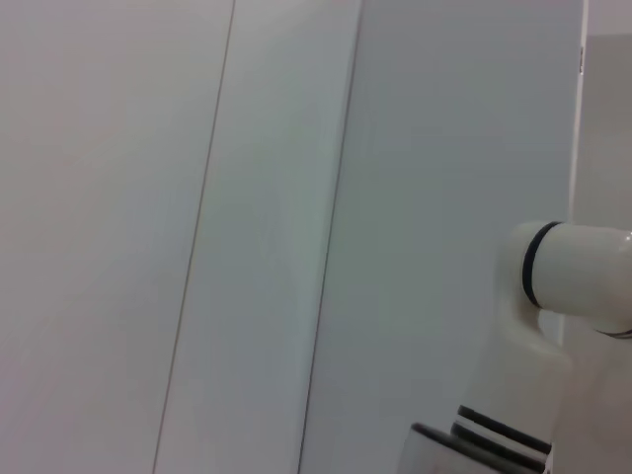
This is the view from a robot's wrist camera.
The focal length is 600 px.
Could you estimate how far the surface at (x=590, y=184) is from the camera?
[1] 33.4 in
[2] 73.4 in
2

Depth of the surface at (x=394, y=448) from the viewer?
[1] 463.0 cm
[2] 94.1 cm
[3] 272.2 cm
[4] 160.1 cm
2

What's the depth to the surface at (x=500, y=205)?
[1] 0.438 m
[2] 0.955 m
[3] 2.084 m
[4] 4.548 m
2

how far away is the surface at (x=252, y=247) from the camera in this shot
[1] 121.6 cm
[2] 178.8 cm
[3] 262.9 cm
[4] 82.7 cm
4

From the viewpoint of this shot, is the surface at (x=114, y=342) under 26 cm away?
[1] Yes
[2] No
2

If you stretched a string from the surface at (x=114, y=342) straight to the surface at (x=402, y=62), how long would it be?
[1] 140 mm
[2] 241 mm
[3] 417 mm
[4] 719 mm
4

